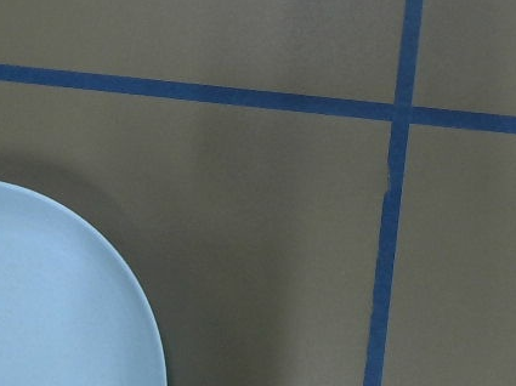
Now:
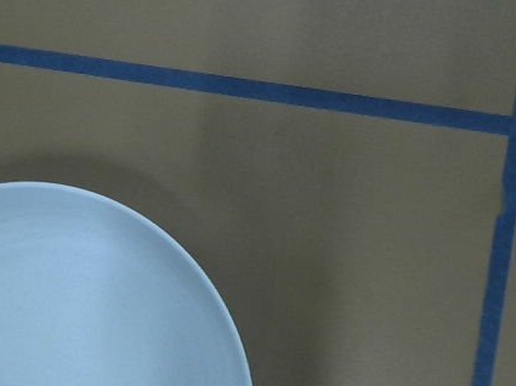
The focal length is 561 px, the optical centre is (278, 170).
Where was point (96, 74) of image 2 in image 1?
[23, 80]
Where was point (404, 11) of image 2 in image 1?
[296, 15]
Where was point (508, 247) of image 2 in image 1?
[395, 220]
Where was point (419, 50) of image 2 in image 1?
[310, 48]
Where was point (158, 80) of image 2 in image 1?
[79, 83]
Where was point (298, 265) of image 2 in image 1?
[210, 245]
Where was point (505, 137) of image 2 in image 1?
[389, 123]
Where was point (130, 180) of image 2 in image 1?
[56, 175]
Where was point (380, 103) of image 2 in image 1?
[278, 97]
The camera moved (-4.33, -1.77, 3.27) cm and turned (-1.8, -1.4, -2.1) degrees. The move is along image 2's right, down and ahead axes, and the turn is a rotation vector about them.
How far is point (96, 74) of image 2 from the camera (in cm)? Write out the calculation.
Same point in image 1: (23, 80)
Lens distortion: small
Without the rotation = (23, 80) rotated by (1.8, 1.4, 2.1) degrees = (42, 54)
Parallax in x = 42 - 96 = -54 px
Pixels from centre = 42 - 278 = -236 px
Depth = (focal length * move right - pixels from centre * move ahead) / parallax = (561 * (-4.33) - (-236) * 3.27) / (-54) = (-2429.13 - (-771.72)) / (-54) = -1657.41 / (-54) = 30.7 cm
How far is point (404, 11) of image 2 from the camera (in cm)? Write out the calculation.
Same point in image 1: (296, 15)
Lens distortion: small
Without the rotation = (296, 15) rotated by (1.8, 1.4, 2.1) degrees = (316, -3)
Parallax in x = 316 - 404 = -88 px
Pixels from centre = 316 - 278 = 38 px
Depth = (focal length * move right - pixels from centre * move ahead) / parallax = (561 * (-4.33) - 38 * 3.27) / (-88) = (-2429.13 - 124.26) / (-88) = -2553.39 / (-88) = 29.0 cm
